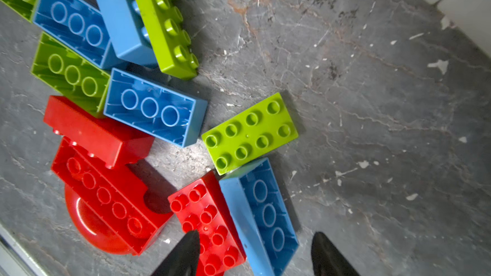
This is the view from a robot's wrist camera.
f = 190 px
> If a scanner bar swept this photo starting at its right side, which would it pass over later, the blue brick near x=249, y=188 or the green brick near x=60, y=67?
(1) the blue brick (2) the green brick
2
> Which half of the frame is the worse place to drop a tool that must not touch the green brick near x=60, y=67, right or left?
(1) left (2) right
1
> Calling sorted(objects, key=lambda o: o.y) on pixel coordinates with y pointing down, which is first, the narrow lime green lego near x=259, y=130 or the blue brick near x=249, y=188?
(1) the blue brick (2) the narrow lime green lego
2
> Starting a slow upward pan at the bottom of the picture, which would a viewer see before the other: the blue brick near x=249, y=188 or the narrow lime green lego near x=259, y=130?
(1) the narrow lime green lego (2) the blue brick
2
